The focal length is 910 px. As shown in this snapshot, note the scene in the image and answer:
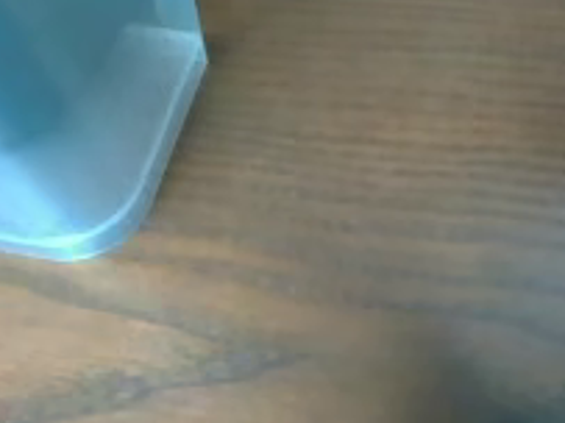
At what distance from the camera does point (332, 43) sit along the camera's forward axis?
260 mm

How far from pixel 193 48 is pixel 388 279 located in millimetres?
88

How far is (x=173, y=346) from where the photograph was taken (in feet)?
0.736

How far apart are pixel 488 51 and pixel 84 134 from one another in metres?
0.109

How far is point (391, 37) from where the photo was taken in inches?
10.11

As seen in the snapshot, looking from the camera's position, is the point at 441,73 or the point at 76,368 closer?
the point at 76,368

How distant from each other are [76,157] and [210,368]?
0.189 ft

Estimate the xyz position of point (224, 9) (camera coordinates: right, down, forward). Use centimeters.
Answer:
(-1.6, -5.9, 27.2)

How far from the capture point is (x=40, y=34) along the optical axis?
0.194 meters

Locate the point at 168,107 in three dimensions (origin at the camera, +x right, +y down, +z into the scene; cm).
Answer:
(-2.9, -2.8, 25.0)

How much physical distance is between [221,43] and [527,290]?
0.377 feet

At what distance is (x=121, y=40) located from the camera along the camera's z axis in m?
0.234

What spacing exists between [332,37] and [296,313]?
8.4cm

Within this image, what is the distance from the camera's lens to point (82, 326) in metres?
0.231

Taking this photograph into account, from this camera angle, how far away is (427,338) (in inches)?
8.37

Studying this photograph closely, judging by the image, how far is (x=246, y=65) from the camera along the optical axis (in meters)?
0.261

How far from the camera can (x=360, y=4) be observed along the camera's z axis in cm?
26.5

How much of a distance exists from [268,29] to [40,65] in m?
0.086

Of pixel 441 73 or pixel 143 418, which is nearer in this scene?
pixel 143 418

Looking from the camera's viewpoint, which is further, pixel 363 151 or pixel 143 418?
pixel 363 151

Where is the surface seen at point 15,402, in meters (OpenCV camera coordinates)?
(-0.060, 0.044, 0.225)
